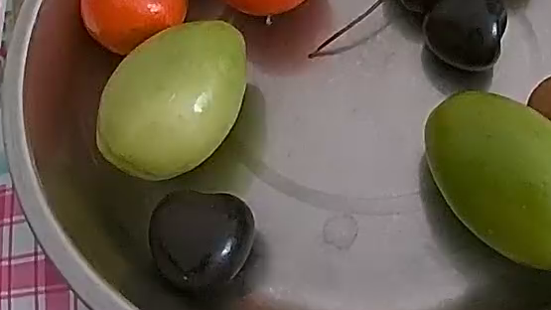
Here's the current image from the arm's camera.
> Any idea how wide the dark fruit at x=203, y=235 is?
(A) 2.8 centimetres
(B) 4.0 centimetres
(A) 2.8 centimetres
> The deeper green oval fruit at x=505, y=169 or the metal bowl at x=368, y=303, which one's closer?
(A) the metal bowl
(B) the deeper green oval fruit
(B) the deeper green oval fruit
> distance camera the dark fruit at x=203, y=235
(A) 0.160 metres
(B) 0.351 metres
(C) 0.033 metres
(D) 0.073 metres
(A) 0.160 metres
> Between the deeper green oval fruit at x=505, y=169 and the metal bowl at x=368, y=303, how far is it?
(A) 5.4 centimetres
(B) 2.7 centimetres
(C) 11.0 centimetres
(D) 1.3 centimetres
(A) 5.4 centimetres
